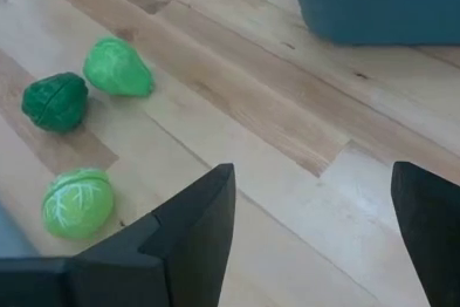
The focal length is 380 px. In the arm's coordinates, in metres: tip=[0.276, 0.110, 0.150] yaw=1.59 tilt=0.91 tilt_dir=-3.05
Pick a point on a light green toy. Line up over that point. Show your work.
Light green toy: pixel (79, 200)
Where the gripper would land: (318, 272)
Gap right in the image ≈ -0.164 m
Gap up in the image ≈ 0.042 m
Image right, in the arm's axes = (cos(yaw), sin(yaw)) = (cos(1.59), sin(1.59)) = (-0.019, 1.000)
Image up, in the arm's axes = (-sin(yaw), cos(yaw)) = (-1.000, -0.019)
Move = gap right × image right + gap up × image up = -0.164 × (-0.019, 1.000) + 0.042 × (-1.000, -0.019) = (-0.039, -0.165) m
New position = tip + move = (0.276, 0.110) + (-0.039, -0.165) = (0.237, -0.055) m
Distance to move = √((-0.039)² + (-0.165)²) = 0.170 m
Lined up before moving (within 0.02 m)? 0.170 ≥ 0.02, so no
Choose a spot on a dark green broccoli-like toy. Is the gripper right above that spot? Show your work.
Dark green broccoli-like toy: pixel (55, 97)
Where the gripper would land: (318, 272)
Gap right in the image ≈ -0.215 m
Gap up in the image ≈ 0.135 m
Image right, in the arm's axes = (cos(yaw), sin(yaw)) = (cos(1.59), sin(1.59)) = (-0.019, 1.000)
Image up, in the arm's axes = (-sin(yaw), cos(yaw)) = (-1.000, -0.019)
Move = gap right × image right + gap up × image up = -0.215 × (-0.019, 1.000) + 0.135 × (-1.000, -0.019) = (-0.131, -0.218) m
New position = tip + move = (0.276, 0.110) + (-0.131, -0.218) = (0.145, -0.108) m
Distance to move = √((-0.131)² + (-0.218)²) = 0.254 m
Lined up (within 0.02 m)? 0.254 ≥ 0.02, so no
